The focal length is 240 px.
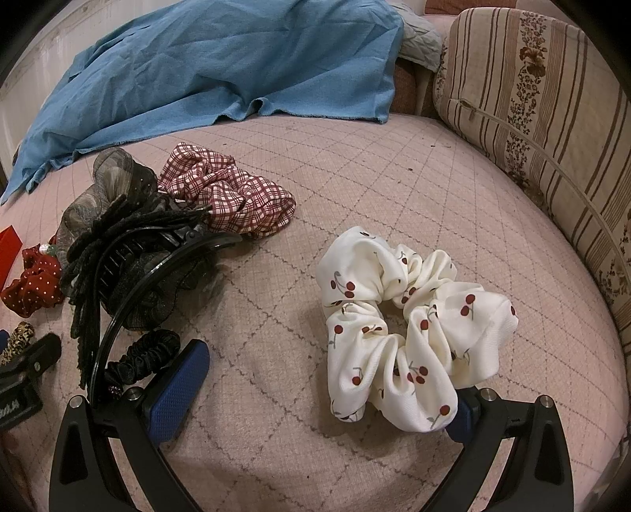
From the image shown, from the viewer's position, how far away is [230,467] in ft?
0.23

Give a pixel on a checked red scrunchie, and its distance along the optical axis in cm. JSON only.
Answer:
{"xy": [233, 196], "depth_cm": 12.7}

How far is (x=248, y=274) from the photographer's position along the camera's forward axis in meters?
0.13

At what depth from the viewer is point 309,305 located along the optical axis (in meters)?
0.12

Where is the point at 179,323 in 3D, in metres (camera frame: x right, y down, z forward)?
(-0.070, 0.028, 0.112)

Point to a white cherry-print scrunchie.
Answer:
(410, 322)

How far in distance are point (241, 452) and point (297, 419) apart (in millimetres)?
29

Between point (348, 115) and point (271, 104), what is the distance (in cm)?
13.0

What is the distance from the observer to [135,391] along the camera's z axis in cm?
6.1

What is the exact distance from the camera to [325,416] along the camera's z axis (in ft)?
0.29

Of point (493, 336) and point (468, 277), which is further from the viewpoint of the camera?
point (468, 277)

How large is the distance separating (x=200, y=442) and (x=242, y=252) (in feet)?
0.36

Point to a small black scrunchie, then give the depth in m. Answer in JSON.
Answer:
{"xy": [142, 354], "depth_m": 0.080}

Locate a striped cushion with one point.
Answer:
[552,117]

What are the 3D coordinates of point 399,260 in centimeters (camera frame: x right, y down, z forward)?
(3.7, -0.5, 9.6)

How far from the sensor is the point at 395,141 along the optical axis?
27.7 cm

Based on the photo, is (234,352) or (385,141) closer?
(234,352)

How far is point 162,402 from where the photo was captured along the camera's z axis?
0.200 ft

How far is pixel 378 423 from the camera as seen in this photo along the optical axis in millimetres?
86

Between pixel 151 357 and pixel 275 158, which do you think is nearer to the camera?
pixel 151 357

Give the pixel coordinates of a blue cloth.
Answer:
[221, 66]

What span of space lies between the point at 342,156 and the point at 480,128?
1.055ft
